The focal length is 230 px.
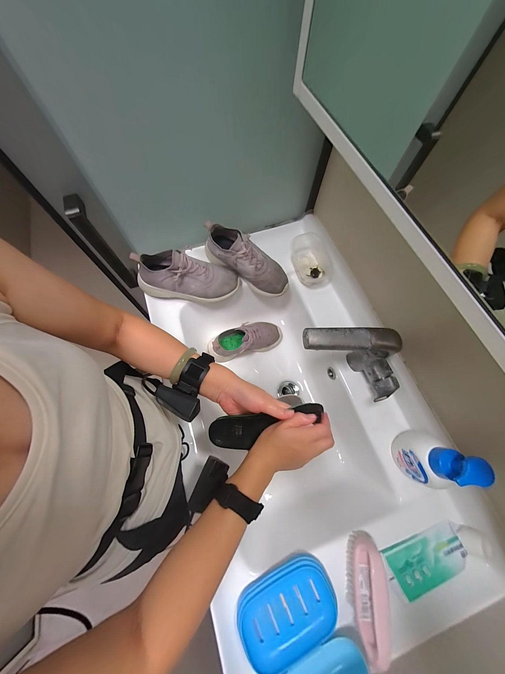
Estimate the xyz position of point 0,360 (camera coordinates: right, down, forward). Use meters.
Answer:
(-0.185, 0.017, 0.167)

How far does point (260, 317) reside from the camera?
65.4 centimetres

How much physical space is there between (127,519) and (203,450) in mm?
163

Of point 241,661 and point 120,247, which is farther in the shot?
point 120,247

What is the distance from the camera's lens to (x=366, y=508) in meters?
0.438

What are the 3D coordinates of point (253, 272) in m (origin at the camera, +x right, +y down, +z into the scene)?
(0.001, -0.152, 0.532)

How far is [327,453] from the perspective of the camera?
1.888 ft

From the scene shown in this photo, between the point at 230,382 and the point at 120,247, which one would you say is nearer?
the point at 230,382

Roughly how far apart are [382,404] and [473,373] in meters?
0.164

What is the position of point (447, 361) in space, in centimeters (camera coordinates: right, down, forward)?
(37.6, 4.7, 43.8)

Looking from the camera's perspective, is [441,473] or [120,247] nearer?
[441,473]

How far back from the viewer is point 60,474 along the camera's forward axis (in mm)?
186

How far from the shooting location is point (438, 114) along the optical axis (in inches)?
21.14

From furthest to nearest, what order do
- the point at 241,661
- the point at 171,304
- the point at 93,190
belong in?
the point at 171,304
the point at 93,190
the point at 241,661

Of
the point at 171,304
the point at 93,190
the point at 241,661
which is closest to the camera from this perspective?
the point at 241,661

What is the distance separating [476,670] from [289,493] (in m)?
0.316

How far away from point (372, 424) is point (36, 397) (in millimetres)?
546

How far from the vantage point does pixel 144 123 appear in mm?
316

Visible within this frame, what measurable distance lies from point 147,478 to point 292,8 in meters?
0.578

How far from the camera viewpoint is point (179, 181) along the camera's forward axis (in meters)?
0.441

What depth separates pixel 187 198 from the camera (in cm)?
49.5

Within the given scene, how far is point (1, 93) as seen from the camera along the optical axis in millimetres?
343

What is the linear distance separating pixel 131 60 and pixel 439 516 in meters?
0.772
